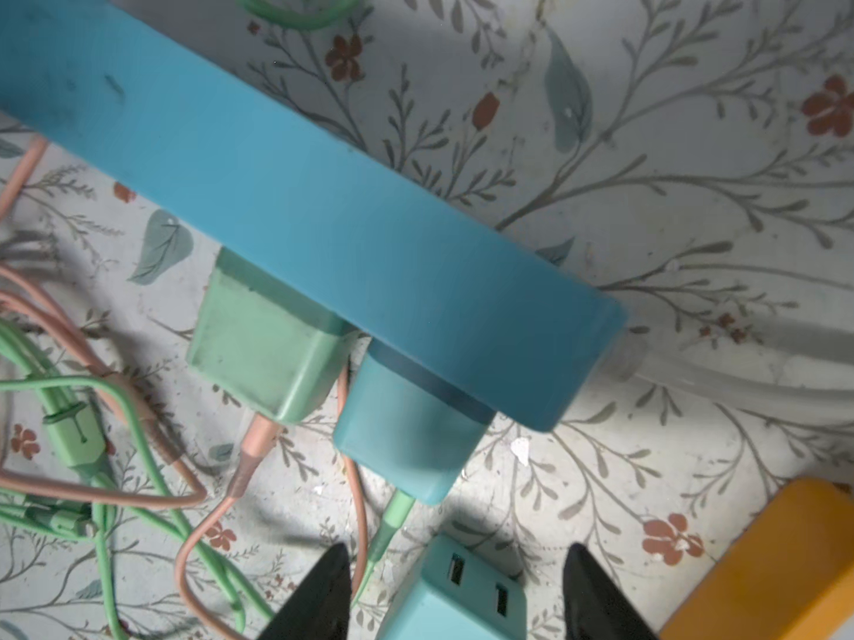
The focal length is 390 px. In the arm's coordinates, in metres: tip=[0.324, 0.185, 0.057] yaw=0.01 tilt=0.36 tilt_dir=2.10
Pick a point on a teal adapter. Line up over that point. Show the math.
Teal adapter: at (410, 429)
Where the gripper would land: (489, 473)
Offset right in the image ≈ -0.020 m
Offset up in the image ≈ 0.024 m
Image right, in the arm's axes = (cos(yaw), sin(yaw)) = (cos(0.01), sin(0.01)) = (1.000, 0.010)
Image up, in the arm's axes = (-sin(yaw), cos(yaw)) = (-0.010, 1.000)
Move = offset right × image right + offset up × image up = -0.020 × (1.000, 0.010) + 0.024 × (-0.010, 1.000) = (-0.020, 0.024) m
New position = tip + move = (0.324, 0.185) + (-0.020, 0.024) = (0.304, 0.209) m
Length of the move = √((-0.020)² + 0.024²) = 0.031 m
Lined up already (within 0.02 m)? 0.031 ≥ 0.02, so no
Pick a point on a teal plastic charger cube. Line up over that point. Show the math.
Teal plastic charger cube: at (269, 346)
Where the gripper would land: (489, 473)
Offset right in the image ≈ -0.060 m
Offset up in the image ≈ 0.047 m
Image right, in the arm's axes = (cos(yaw), sin(yaw)) = (cos(0.01), sin(0.01)) = (1.000, 0.010)
Image up, in the arm's axes = (-sin(yaw), cos(yaw)) = (-0.010, 1.000)
Move = offset right × image right + offset up × image up = -0.060 × (1.000, 0.010) + 0.047 × (-0.010, 1.000) = (-0.060, 0.046) m
New position = tip + move = (0.324, 0.185) + (-0.060, 0.046) = (0.264, 0.231) m
Length of the move = √((-0.060)² + 0.046²) = 0.076 m
Lined up already (within 0.02 m)? 0.076 ≥ 0.02, so no
